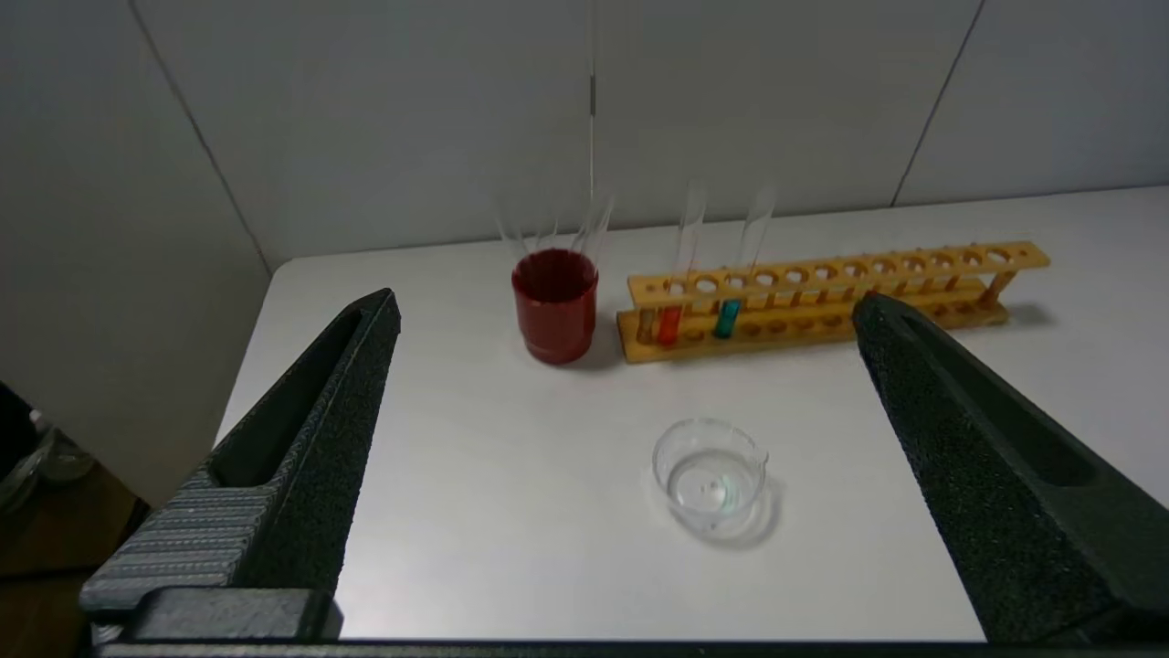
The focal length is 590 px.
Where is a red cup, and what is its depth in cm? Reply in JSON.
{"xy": [553, 275], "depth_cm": 58.3}
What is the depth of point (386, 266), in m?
0.70
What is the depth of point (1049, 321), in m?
0.61
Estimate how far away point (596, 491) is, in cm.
49.5
